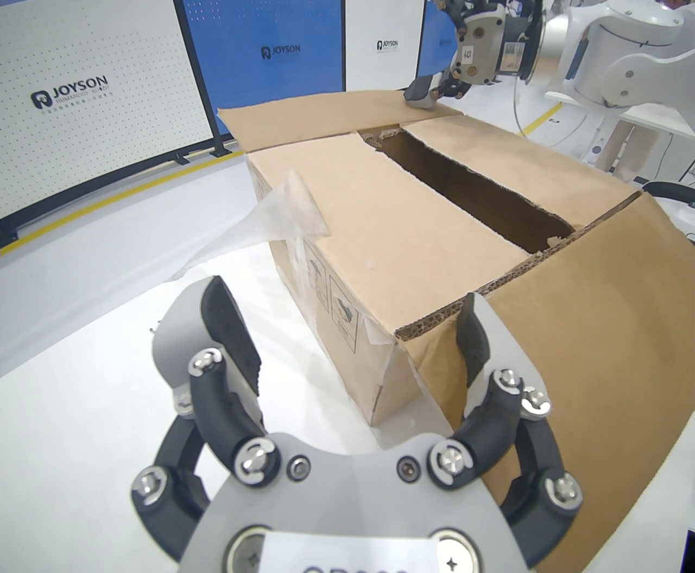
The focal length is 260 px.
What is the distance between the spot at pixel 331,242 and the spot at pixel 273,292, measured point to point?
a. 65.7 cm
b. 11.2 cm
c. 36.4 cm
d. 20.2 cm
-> d
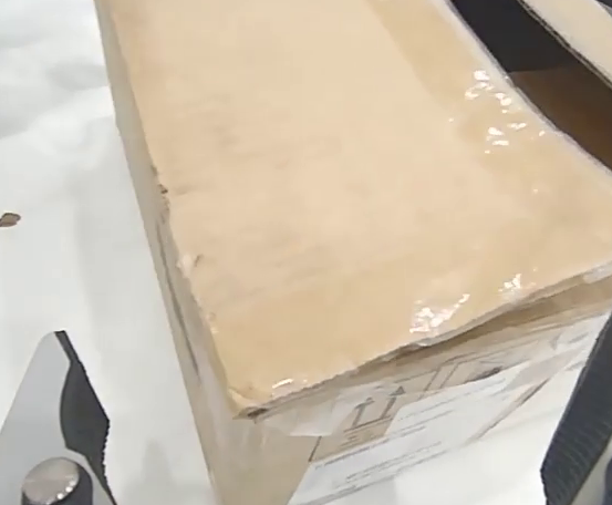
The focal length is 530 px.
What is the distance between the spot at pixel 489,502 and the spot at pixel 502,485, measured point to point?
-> 1.3 cm.
